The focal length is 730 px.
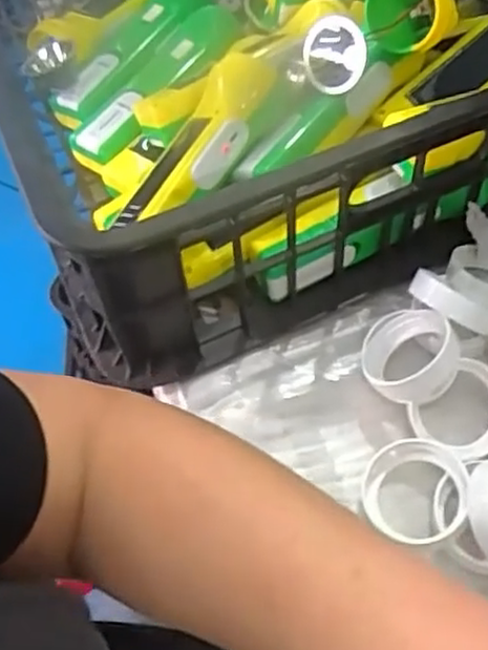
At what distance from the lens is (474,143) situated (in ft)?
1.31

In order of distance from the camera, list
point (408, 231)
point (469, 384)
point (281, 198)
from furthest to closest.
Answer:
point (408, 231) > point (469, 384) > point (281, 198)

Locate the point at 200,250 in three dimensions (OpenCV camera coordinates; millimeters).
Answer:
(-25, -46, 437)

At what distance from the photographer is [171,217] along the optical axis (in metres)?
0.33

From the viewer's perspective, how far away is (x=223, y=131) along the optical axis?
1.370 feet

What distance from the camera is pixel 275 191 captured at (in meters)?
0.35

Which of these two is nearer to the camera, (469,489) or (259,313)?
(469,489)

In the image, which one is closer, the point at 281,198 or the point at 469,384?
the point at 281,198

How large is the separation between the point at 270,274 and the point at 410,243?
108 millimetres

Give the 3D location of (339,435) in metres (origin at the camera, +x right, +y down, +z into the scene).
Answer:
(0.054, 0.060, 0.414)

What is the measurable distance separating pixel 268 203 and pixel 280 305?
11.2 centimetres

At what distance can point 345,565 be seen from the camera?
0.25 meters

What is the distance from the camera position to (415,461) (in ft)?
1.30

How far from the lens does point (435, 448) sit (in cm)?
38.0

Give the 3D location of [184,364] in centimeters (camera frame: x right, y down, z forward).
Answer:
(-3.5, 2.2, 43.5)

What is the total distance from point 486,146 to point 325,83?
106 mm

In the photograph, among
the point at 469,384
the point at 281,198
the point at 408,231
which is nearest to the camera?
the point at 281,198

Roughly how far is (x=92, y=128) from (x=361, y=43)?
0.638 feet

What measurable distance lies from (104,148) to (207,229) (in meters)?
0.19

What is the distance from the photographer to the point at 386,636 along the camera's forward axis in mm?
239

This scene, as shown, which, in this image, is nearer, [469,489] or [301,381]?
[469,489]

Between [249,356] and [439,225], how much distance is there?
0.501 ft

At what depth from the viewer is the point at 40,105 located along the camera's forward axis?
0.56 metres
